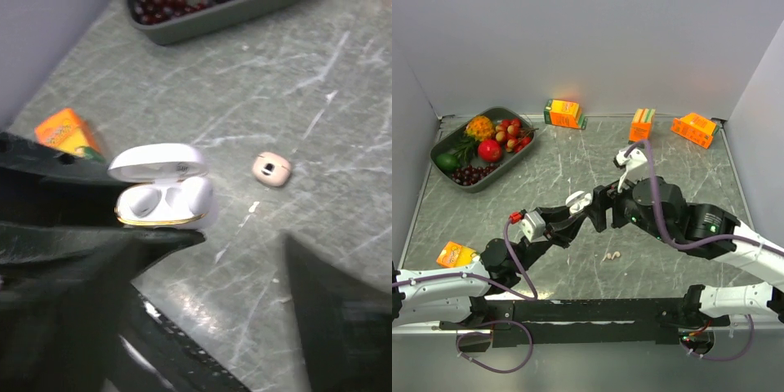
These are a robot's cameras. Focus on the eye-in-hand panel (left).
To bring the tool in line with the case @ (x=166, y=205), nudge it left.
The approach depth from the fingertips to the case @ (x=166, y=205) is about 2.5 cm.
